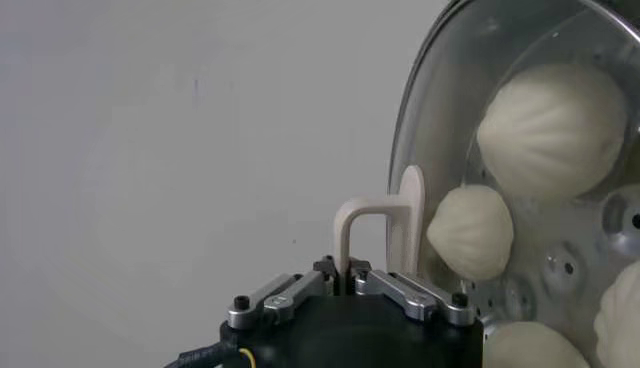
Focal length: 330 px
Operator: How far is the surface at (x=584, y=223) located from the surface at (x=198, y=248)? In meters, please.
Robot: approximately 0.468 m
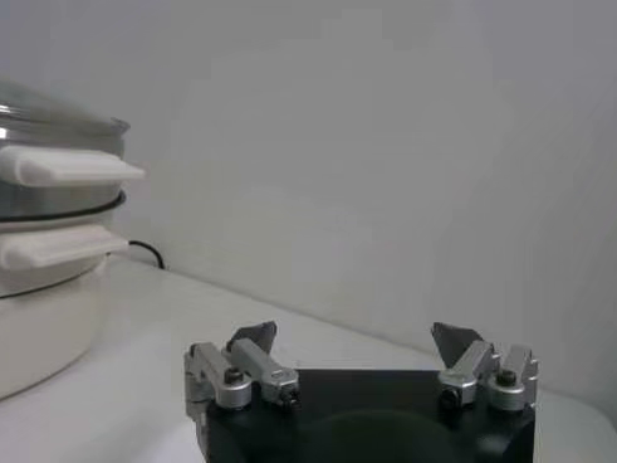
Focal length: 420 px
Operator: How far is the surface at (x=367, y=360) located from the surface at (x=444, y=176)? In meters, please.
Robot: approximately 0.241 m
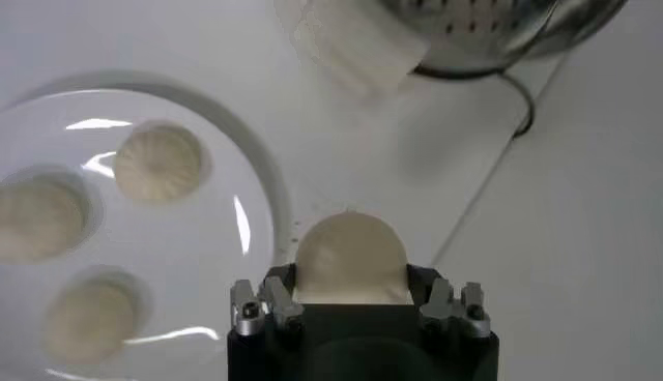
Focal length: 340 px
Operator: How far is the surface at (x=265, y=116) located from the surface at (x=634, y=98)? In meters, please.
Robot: approximately 0.610 m
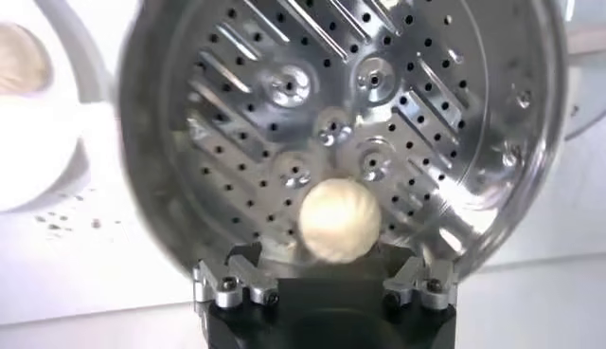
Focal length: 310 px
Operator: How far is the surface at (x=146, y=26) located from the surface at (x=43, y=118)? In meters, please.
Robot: approximately 0.288 m
